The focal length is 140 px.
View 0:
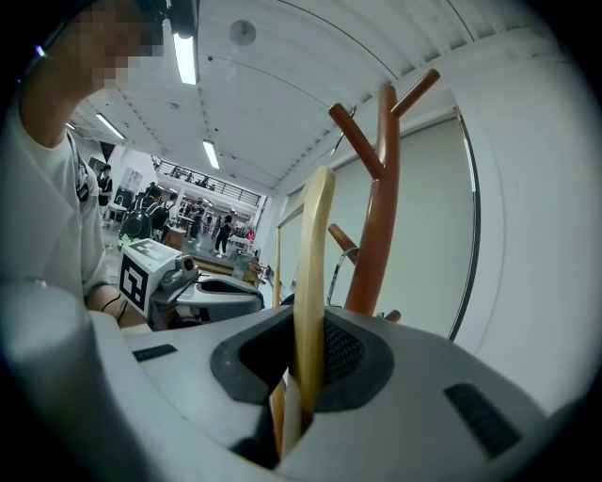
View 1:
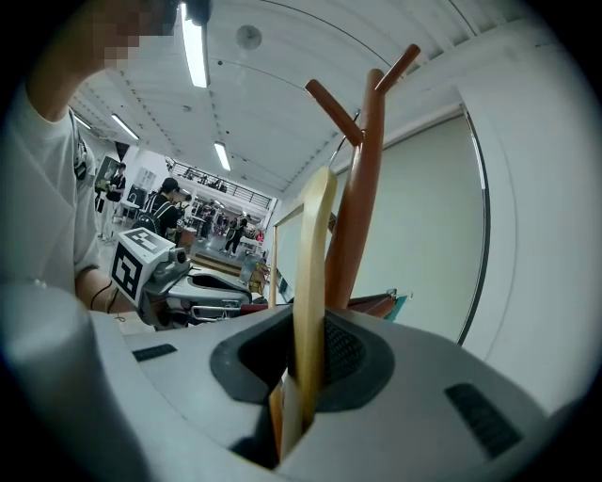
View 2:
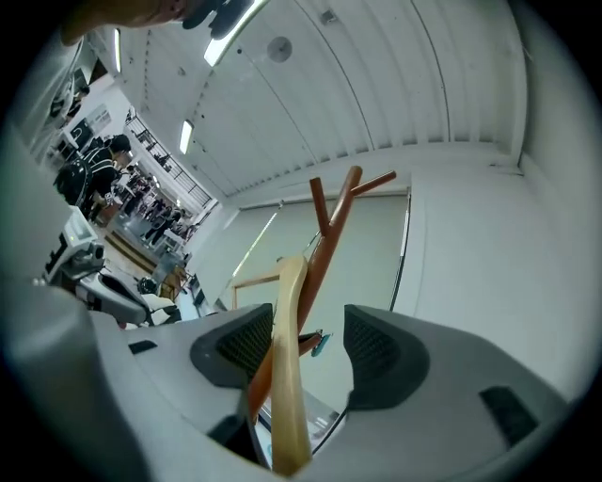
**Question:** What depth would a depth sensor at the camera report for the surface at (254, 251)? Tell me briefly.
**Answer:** It's 1.82 meters away.

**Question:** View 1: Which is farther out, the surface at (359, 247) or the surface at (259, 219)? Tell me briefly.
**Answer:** The surface at (259, 219).

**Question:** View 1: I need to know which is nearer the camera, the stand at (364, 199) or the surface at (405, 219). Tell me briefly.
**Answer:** The nearer one is the stand at (364, 199).

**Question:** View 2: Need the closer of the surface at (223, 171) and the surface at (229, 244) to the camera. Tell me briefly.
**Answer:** The surface at (229, 244) is closer to the camera.

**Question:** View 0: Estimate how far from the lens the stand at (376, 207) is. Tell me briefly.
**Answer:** Depth: 0.14 meters.

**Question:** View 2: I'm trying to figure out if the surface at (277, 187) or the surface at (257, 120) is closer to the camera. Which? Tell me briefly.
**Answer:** Looks like the surface at (257, 120).

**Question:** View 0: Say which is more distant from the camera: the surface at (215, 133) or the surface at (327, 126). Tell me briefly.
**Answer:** I think the surface at (215, 133).

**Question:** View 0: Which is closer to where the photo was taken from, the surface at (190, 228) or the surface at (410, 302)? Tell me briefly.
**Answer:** Pretty sure it's the surface at (410, 302).

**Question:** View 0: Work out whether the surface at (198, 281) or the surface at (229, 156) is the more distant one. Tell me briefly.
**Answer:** That would be the surface at (229, 156).

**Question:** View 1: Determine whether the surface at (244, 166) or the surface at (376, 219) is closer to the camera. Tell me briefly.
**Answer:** The surface at (376, 219) is nearer the lens.

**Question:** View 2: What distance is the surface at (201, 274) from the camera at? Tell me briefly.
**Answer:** It's 2.40 meters away.

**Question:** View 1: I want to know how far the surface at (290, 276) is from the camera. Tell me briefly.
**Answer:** Its depth is about 2.38 meters.

